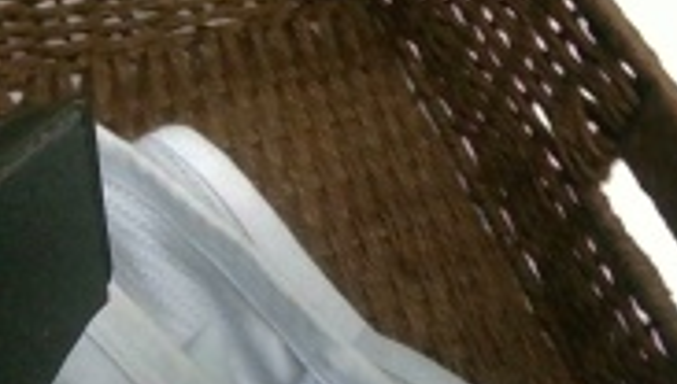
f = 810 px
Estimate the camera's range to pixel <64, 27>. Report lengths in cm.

about 29.9 centimeters

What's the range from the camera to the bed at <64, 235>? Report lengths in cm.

bed not visible

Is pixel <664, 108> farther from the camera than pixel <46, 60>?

no

